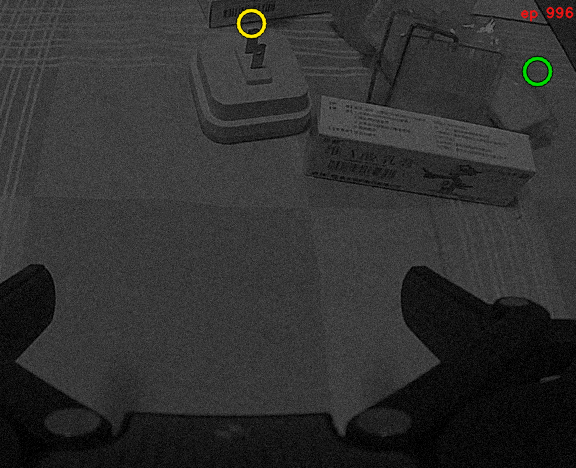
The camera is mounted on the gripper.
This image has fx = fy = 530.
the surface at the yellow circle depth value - 34.0 centimetres
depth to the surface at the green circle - 36.8 centimetres
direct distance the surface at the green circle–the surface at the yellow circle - 22.5 centimetres
